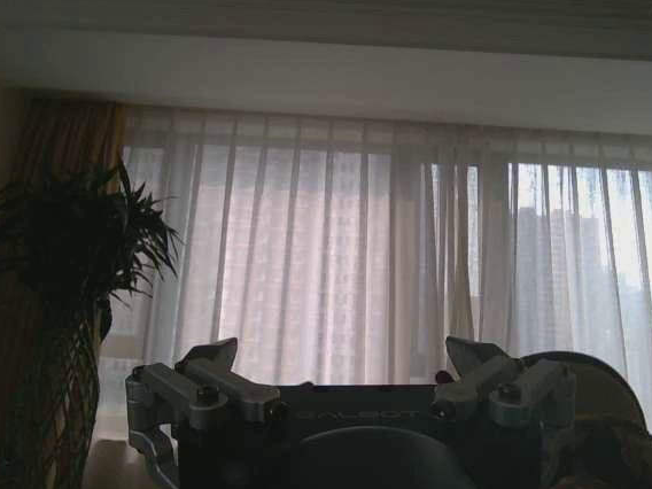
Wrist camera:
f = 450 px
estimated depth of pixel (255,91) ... 226 centimeters.
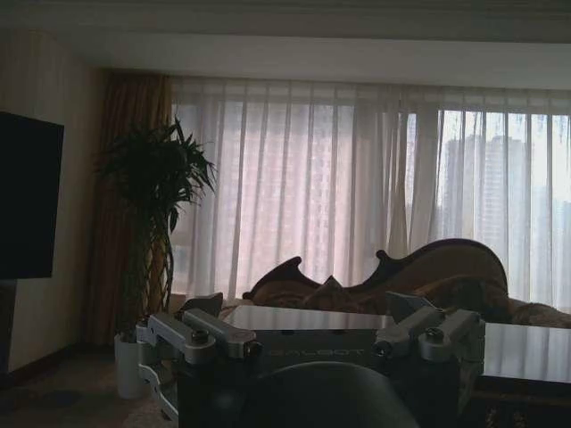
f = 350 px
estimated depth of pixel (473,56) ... 223 centimeters.
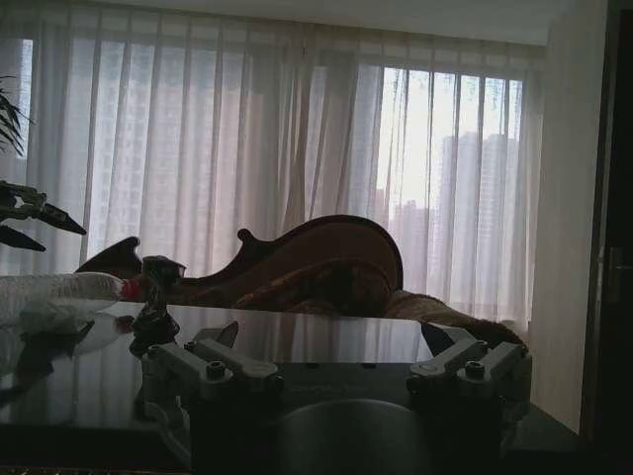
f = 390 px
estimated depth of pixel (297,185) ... 252 centimeters.
